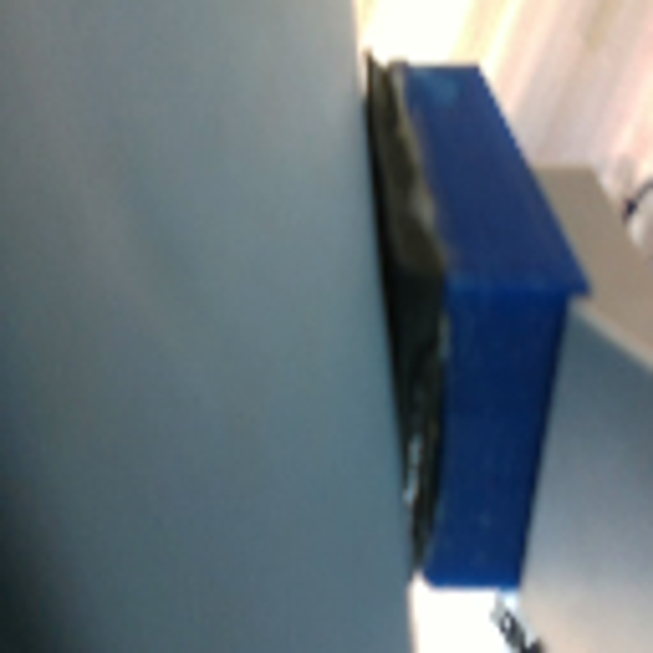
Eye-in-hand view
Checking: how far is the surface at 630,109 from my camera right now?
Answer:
57.2 cm
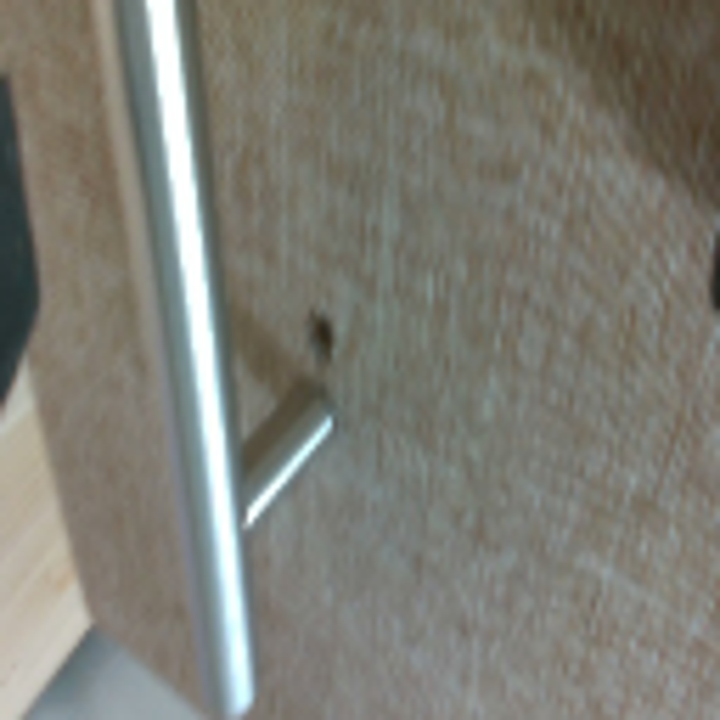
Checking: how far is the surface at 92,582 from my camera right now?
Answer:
23.8 cm
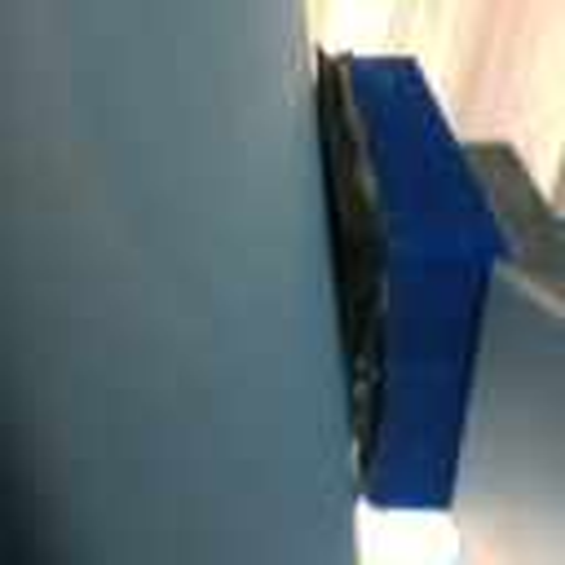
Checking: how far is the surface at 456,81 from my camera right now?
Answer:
64.3 cm
